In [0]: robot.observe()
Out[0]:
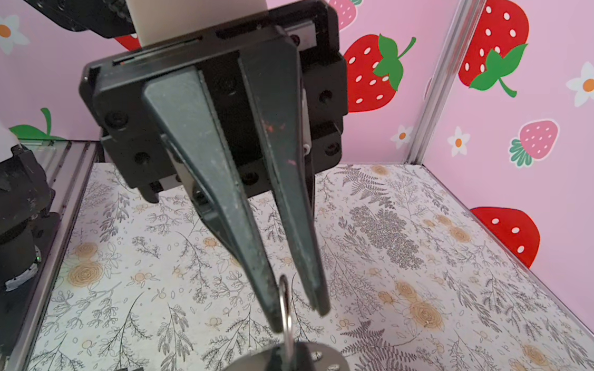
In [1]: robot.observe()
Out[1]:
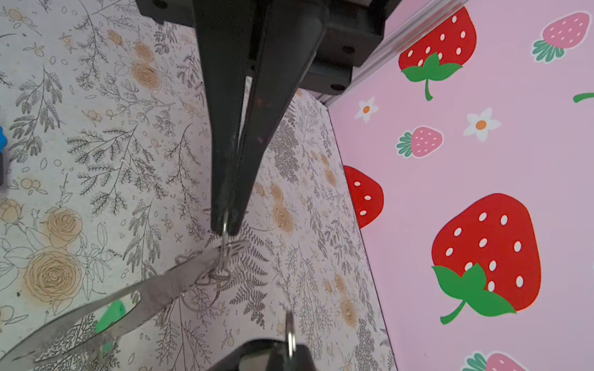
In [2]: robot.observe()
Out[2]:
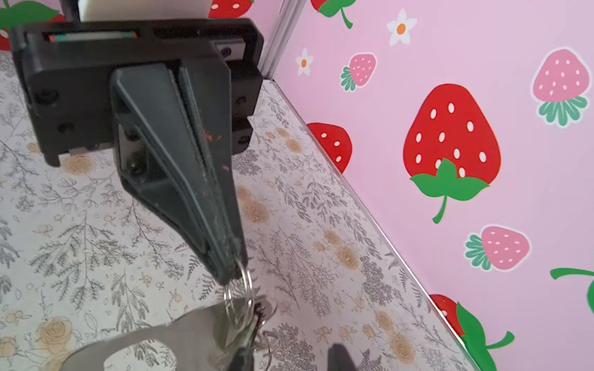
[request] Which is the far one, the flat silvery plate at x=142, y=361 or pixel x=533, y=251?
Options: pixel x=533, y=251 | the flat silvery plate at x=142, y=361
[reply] pixel x=533, y=251
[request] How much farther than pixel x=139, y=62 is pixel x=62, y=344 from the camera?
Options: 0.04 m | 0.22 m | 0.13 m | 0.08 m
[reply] 0.22 m
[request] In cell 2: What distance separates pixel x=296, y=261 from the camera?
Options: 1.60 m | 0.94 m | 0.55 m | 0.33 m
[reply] 0.55 m
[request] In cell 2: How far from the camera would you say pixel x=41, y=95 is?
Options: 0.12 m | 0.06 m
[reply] 0.12 m
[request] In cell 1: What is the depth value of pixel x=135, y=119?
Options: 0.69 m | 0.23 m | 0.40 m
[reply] 0.40 m
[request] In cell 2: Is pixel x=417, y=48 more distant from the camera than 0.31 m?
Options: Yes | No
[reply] Yes
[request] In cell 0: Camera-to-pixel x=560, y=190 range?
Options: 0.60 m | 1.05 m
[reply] 0.60 m
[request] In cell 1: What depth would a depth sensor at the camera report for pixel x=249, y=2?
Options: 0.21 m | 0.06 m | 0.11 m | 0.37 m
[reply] 0.11 m
